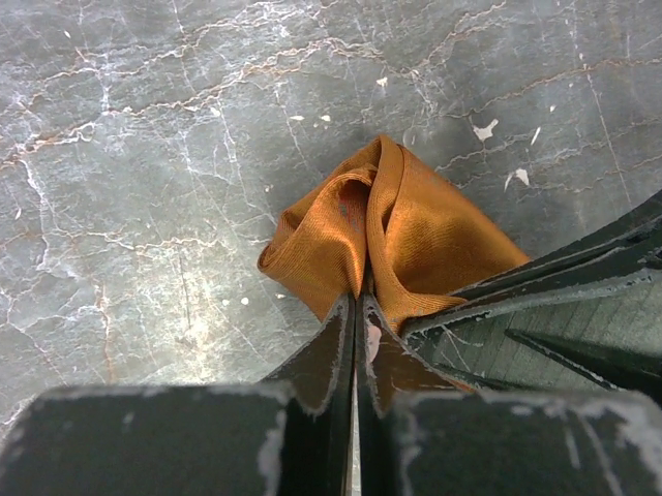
Report the depth value at the point at [528, 175]. (Unit: centimeters) Number only.
18.3
Pick the farther one: the point at [204, 146] or the point at [156, 411].
point at [204, 146]
What depth does the camera see the point at [522, 357] at? (Unit: centimeters) Number only.
12.7
Would you say the point at [541, 388] is behind the point at [559, 216], depth-wise, from the camera's view?
no
Give me the range from the camera to the point at [329, 93]. (Unit: centimeters) Number only.
17.1
